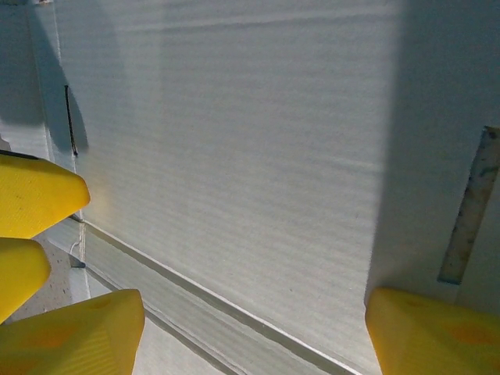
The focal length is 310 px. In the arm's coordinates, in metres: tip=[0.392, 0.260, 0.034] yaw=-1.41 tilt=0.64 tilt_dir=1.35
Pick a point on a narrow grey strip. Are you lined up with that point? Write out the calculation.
Narrow grey strip: pixel (469, 211)
Spot straight below the gripper: (290, 274)
Offset right in the picture ≈ 0.050 m
Offset up in the picture ≈ 0.032 m
Picture right, in the arm's axes = (cos(yaw), sin(yaw)) = (cos(-1.41), sin(-1.41)) = (0.160, -0.987)
Picture up, in the arm's axes = (-sin(yaw), cos(yaw)) = (0.987, 0.160)
Move = offset right * picture right + offset up * picture up = 0.050 * (0.160, -0.987) + 0.032 * (0.987, 0.160) = (0.040, -0.044) m
Goal = tip + move = (0.392, 0.260) + (0.040, -0.044) = (0.432, 0.216) m
Distance to move = sqrt(0.040^2 + (-0.044)^2) = 0.059 m
Lined up (within 0.02 m)? 0.059 >= 0.02, so no
